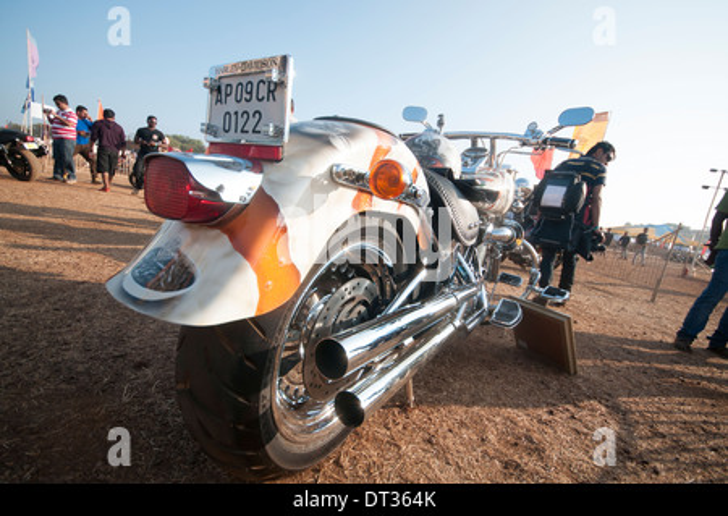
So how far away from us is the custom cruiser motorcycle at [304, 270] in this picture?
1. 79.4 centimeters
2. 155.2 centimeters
1
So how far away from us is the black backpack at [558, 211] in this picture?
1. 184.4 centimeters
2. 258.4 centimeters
2
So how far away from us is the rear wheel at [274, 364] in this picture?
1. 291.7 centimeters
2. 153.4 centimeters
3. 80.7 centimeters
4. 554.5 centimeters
3
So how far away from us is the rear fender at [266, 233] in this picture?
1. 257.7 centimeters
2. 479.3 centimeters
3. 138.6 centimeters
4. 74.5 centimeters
4
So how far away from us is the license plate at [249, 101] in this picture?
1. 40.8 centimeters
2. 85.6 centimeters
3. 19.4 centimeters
2
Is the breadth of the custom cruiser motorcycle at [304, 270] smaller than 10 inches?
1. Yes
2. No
2
